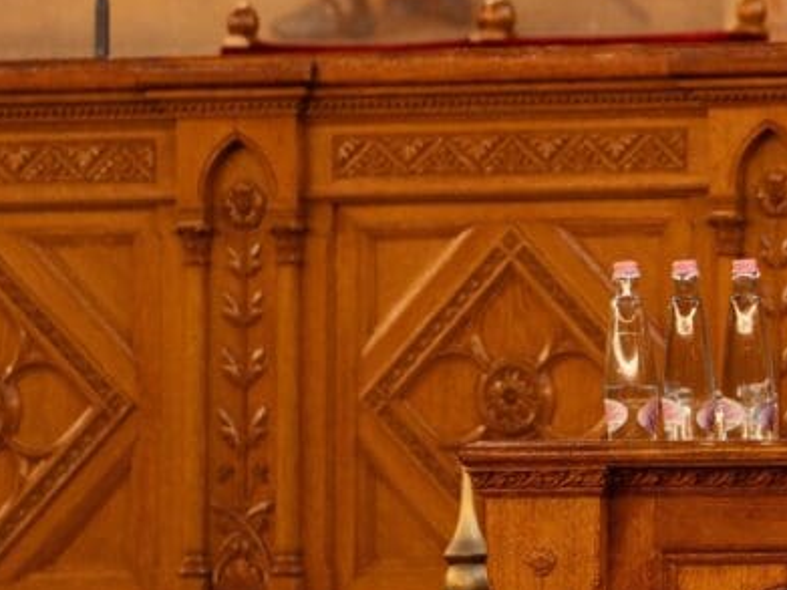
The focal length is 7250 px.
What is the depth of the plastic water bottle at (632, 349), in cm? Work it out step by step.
Opposite edges: (630, 260), (628, 438)
Physical size: about 26.2 cm
Apparent size = sqrt((630 - 628)^2 + (438 - 260)^2) = 178 px
Depth = focal length * physical size / apparent size = 7250 * 26.2 / 178 = 1067.1 cm
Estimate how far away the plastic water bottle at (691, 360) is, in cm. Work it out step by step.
Opposite edges: (691, 259), (685, 441)
Physical size: about 27.0 cm
Apparent size = sqrt((691 - 685)^2 + (441 - 259)^2) = 182 px
Depth = focal length * physical size / apparent size = 7250 * 27.0 / 182 = 1075.5 cm
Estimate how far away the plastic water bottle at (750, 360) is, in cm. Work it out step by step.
Opposite edges: (756, 259), (747, 440)
Physical size: about 28.0 cm
Apparent size = sqrt((756 - 747)^2 + (440 - 259)^2) = 181 px
Depth = focal length * physical size / apparent size = 7250 * 28.0 / 181 = 1121.5 cm
